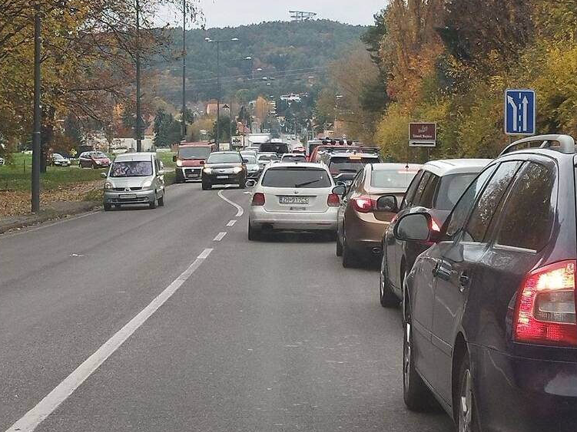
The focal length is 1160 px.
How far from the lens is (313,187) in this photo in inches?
874

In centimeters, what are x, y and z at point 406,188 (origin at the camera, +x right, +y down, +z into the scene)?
(168, -39, 1652)

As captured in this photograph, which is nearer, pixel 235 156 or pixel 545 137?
pixel 545 137

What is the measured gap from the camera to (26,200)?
3861 cm

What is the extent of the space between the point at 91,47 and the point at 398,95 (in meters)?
29.1

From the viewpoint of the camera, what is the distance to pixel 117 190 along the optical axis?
3564 centimetres

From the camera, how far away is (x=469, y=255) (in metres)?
5.52

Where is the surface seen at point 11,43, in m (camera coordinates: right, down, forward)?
(-8.06, -5.03, 33.94)

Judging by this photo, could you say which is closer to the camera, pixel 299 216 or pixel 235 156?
pixel 299 216

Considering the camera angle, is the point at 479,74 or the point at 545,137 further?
the point at 479,74

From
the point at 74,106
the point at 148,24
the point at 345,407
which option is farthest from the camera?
the point at 74,106

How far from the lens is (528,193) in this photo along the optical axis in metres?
5.11

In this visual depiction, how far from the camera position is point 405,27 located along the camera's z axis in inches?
2406

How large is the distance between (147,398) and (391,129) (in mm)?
52944

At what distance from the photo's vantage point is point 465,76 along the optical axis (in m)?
41.1

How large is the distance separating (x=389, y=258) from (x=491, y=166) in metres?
5.91

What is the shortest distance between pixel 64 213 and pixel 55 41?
4948mm

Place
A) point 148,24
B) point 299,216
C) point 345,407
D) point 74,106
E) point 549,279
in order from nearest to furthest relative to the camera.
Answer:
point 549,279
point 345,407
point 299,216
point 148,24
point 74,106

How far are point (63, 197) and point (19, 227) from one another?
51.6 ft

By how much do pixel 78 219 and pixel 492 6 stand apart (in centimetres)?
1521

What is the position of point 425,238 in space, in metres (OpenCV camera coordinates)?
(0.79, 0.13, 6.71)

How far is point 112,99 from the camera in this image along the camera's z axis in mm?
57552

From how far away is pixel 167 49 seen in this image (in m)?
35.3
